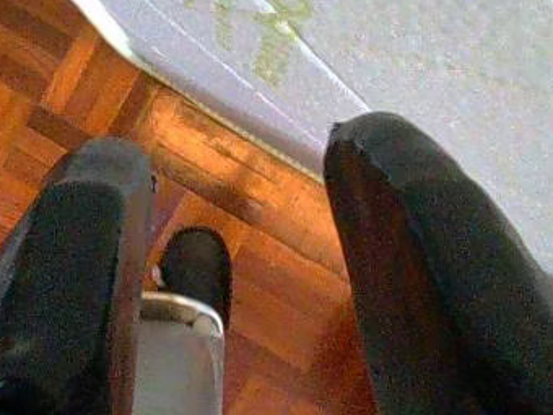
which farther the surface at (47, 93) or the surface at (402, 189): The surface at (47, 93).
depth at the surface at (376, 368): 0.091 m.
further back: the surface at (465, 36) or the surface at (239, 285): The surface at (239, 285).
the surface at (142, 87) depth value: 0.666 m.
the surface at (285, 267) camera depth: 0.689 m.
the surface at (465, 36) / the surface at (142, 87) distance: 0.556 m.
